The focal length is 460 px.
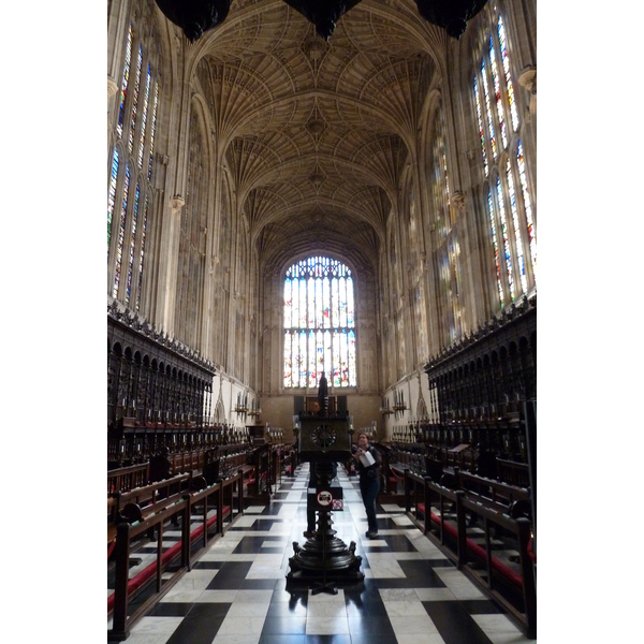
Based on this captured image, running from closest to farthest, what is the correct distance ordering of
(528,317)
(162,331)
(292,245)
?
(528,317) < (162,331) < (292,245)

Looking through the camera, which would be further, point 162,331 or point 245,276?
point 245,276

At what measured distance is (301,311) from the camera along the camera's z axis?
3516cm

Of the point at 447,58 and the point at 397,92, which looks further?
the point at 397,92

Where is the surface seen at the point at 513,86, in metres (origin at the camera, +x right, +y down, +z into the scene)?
(4.64, -5.70, 11.19)

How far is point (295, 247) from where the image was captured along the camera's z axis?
116 feet

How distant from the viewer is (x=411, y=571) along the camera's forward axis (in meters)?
4.65

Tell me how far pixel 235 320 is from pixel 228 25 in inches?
547

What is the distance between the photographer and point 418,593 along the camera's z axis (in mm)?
4023

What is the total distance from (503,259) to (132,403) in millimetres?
9870

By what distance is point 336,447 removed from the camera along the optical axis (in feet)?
14.5

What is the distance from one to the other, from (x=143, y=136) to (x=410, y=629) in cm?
1380

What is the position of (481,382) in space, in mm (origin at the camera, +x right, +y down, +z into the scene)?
(4158, 1582, 12062)

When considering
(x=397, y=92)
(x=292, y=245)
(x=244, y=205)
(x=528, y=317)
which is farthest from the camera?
(x=292, y=245)

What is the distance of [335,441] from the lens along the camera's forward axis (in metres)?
4.44

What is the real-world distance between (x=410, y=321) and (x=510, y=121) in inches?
508

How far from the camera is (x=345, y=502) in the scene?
9273 millimetres

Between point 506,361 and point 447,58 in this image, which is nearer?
point 506,361

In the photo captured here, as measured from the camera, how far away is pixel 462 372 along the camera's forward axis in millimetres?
13578

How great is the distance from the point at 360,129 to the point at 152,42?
11.7m

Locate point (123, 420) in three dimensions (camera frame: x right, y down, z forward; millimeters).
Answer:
(-3463, 1717, 8086)

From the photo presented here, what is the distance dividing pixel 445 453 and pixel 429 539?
13.0 ft

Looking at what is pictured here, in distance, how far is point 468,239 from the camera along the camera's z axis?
13930mm
